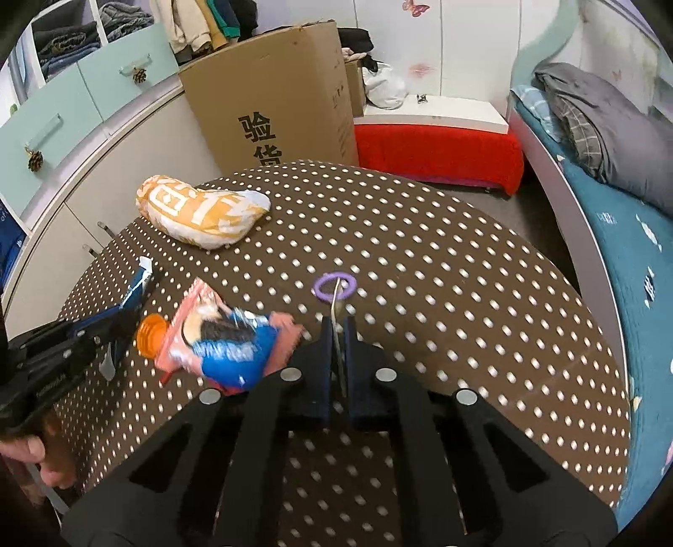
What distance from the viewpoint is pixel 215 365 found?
0.108 m

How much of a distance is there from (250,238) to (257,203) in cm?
2.6

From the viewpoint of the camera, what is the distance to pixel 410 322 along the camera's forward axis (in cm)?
12.7

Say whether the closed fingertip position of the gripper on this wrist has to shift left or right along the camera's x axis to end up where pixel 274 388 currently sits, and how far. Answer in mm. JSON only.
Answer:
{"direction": "left", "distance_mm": 21}

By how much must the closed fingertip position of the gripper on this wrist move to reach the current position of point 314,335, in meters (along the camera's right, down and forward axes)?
(-0.013, 0.003, 0.003)

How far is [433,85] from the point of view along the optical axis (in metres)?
1.034

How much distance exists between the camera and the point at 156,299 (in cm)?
16.3

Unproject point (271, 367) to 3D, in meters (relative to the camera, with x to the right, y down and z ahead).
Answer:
(-0.031, 0.050, 0.110)

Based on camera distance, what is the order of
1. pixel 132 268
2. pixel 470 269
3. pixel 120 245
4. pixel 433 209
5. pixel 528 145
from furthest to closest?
pixel 528 145 > pixel 120 245 > pixel 132 268 > pixel 433 209 > pixel 470 269

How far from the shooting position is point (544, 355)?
0.321 feet

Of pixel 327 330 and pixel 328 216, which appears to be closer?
pixel 327 330

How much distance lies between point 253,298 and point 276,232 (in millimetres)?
52

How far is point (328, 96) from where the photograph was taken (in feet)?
2.034

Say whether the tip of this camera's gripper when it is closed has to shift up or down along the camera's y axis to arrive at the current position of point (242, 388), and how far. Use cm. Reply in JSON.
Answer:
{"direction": "down", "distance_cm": 2.4}

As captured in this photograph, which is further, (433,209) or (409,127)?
(409,127)

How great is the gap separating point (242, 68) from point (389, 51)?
2.680 ft

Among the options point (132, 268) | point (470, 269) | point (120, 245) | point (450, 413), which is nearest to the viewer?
point (450, 413)

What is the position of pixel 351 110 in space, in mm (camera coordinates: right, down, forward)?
(52, -569, 879)

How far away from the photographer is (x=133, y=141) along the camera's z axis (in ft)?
1.616

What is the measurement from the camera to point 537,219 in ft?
3.249

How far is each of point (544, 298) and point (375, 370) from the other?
115mm

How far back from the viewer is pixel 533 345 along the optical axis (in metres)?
0.103

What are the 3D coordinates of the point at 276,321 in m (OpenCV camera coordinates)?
(-0.033, 0.033, 0.134)

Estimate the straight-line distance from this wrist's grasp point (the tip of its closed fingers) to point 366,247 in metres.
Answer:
0.056

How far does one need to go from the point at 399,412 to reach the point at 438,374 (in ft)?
0.189

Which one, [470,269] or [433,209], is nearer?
[470,269]

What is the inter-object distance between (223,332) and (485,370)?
13.3 cm
